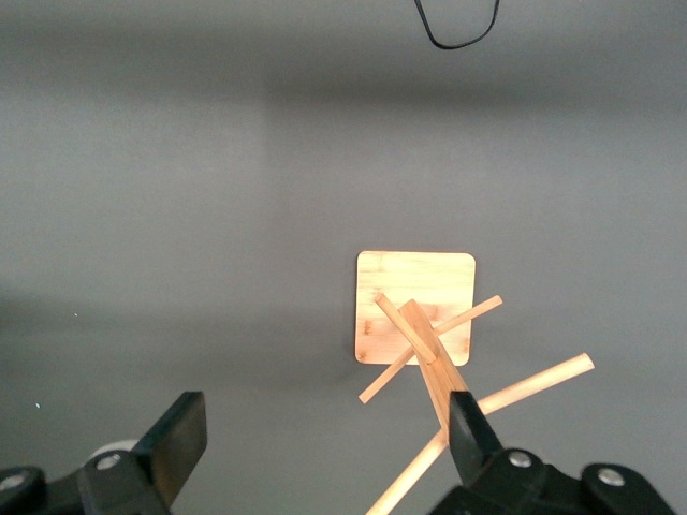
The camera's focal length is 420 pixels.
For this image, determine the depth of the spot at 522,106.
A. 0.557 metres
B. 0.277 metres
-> A
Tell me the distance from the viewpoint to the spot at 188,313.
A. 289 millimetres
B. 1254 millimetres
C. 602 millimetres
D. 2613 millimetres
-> C
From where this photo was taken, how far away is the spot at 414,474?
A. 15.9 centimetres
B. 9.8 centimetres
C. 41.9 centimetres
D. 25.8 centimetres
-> D
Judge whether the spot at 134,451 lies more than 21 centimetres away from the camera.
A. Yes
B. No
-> B
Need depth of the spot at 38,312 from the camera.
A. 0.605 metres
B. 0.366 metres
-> A
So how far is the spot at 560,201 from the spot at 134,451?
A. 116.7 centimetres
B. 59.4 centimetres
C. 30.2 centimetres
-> B
